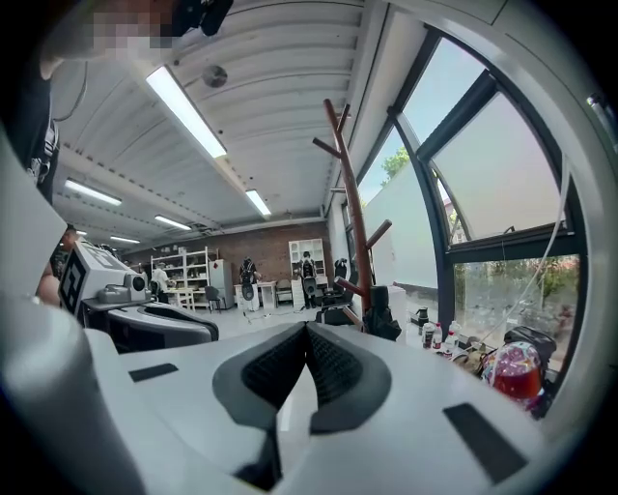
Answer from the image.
**Please compare the umbrella at pixel 379,314 and the stand at pixel 352,214 and say which is nearer to the camera. Tell me briefly.**
The umbrella, it seems.

**What's the camera depth reading for the spot at 238,122? Use m. Answer in a sentence.**
I'd say 1.32 m.

**Which one is less deep in the scene, the spot at 242,259 or the spot at 232,153? Answer in a sentence.**
The spot at 232,153 is closest.

**Where along the depth axis is the spot at 331,238, counting from the camera? Use m. Tell me briefly.**
4.02 m from the camera.

**Pick the farther one: the spot at 192,271 or the spot at 335,311. Answer in a sentence.**
It's the spot at 192,271.

